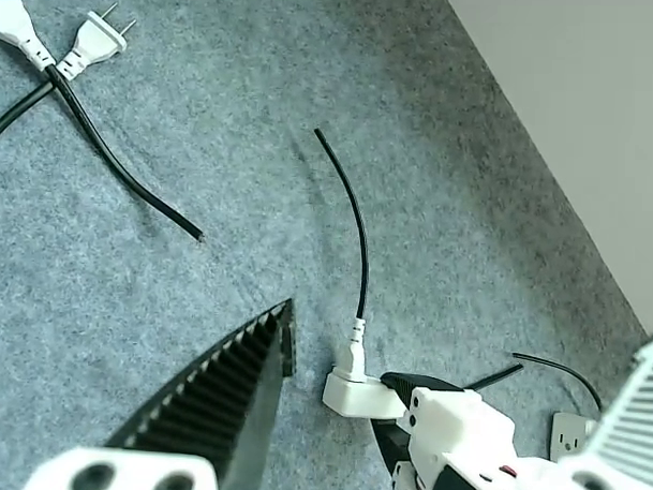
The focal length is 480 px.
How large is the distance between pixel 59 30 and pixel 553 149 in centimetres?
39.7

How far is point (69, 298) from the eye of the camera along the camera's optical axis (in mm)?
252

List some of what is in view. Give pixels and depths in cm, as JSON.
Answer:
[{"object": "held plug", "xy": [354, 386], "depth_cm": 29.8}]

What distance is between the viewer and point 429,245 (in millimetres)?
374

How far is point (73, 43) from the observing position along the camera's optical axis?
268mm

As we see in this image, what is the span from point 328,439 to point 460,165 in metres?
0.236

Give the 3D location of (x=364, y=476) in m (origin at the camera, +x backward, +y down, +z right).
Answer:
(-0.323, 0.154, 0.025)

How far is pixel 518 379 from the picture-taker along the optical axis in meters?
0.403

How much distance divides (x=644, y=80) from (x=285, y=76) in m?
0.266

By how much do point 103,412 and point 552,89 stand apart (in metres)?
0.408

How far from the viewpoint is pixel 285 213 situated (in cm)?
31.7

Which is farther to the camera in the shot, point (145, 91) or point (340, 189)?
point (340, 189)

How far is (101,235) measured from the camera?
10.35 inches

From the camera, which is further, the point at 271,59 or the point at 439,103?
the point at 439,103

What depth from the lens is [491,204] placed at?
1.352 feet

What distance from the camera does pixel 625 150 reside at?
1.319 ft

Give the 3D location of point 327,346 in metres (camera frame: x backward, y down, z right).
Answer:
(-0.320, 0.067, 0.001)

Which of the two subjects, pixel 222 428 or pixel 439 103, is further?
pixel 439 103
